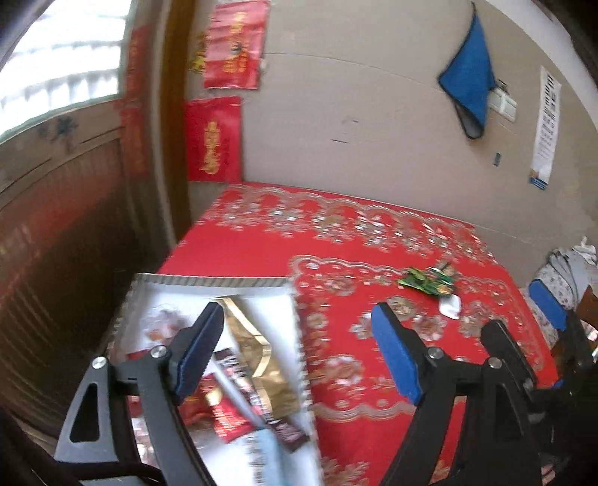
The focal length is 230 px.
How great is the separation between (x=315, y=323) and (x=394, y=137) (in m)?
0.542

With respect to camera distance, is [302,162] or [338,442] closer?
[338,442]

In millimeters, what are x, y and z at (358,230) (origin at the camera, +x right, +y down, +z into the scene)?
(141, -38, 510)

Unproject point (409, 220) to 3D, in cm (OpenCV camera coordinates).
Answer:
(32.0, -7.5, 59.3)

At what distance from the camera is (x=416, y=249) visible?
481mm

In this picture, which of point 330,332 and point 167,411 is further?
point 330,332

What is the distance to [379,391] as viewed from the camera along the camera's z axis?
0.736 ft

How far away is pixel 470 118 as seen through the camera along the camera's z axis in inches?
17.53

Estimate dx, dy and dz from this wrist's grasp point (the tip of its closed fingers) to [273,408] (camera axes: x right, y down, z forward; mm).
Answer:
(-21, 119, 49)

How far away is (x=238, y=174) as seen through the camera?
0.636 meters

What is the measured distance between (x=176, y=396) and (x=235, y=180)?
65.4cm

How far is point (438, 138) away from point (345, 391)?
677 mm

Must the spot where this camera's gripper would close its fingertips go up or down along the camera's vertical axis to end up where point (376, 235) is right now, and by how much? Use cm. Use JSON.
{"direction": "up", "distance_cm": 6.1}

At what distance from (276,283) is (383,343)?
8.89 inches

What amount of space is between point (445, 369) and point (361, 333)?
24.7cm

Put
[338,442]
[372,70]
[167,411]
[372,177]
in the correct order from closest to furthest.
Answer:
[167,411], [338,442], [372,70], [372,177]

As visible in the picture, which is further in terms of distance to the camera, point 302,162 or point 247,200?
point 302,162

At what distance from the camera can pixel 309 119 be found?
0.549 m

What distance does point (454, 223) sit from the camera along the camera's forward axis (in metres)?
0.632

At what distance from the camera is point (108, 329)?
399mm

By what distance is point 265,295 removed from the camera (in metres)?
0.317

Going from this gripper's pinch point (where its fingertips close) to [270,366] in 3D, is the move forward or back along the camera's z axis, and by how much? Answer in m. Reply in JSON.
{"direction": "forward", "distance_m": 0.080}

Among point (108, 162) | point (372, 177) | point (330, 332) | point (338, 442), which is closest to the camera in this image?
point (338, 442)

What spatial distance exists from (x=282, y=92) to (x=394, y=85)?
304mm

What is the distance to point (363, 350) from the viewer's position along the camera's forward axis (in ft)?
0.891

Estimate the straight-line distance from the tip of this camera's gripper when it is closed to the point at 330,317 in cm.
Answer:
19.8

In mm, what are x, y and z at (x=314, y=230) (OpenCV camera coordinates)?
(39, -33, 484)
